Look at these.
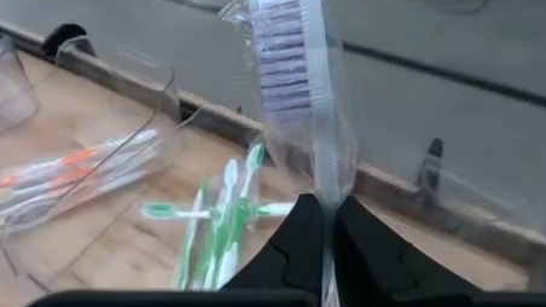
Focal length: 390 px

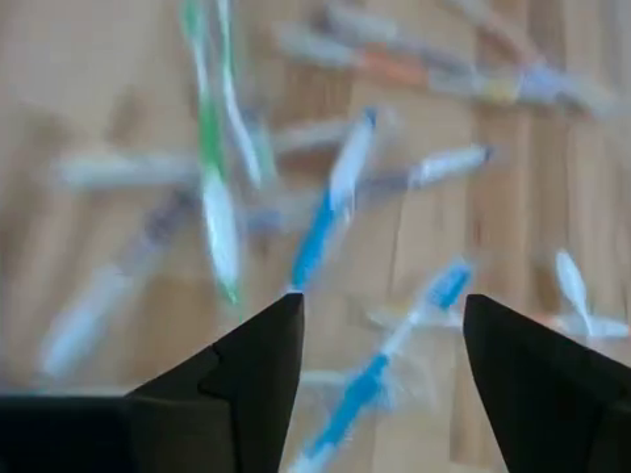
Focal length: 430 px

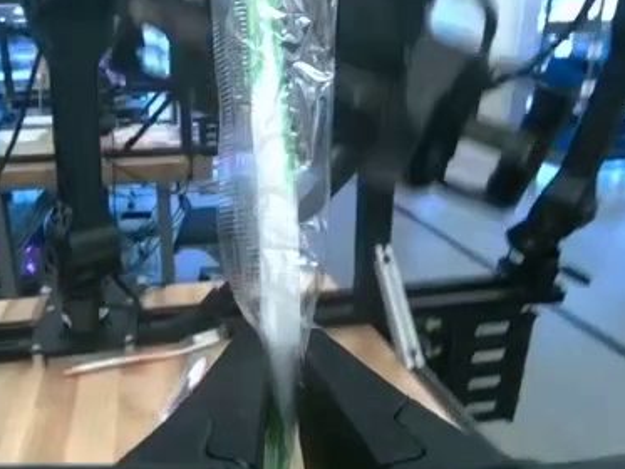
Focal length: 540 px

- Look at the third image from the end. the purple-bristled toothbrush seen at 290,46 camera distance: 10.9 cm
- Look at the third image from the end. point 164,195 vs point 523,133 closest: Point 164,195
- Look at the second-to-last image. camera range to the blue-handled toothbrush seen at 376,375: 23.5 cm
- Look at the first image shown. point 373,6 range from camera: 232.5 cm
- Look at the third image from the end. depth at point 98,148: 47.0 cm
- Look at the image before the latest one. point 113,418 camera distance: 3.7 cm
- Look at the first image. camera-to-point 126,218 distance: 42.9 cm
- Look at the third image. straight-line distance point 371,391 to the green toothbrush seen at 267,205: 3.8 cm
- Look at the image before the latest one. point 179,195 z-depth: 24.2 cm
